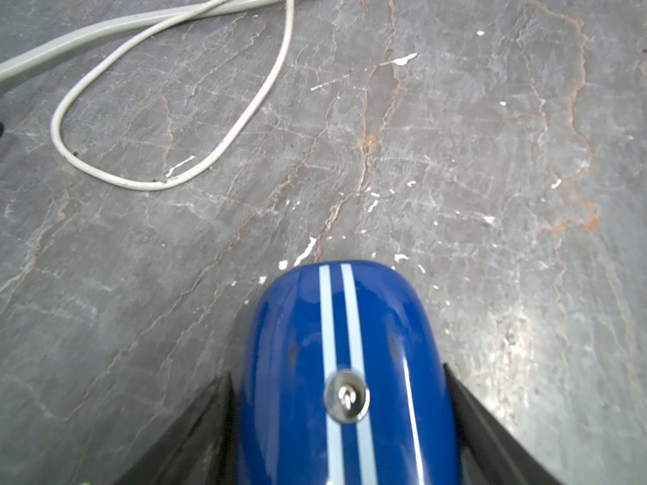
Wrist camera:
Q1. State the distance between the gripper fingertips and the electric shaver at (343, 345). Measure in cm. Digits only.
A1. 3.0

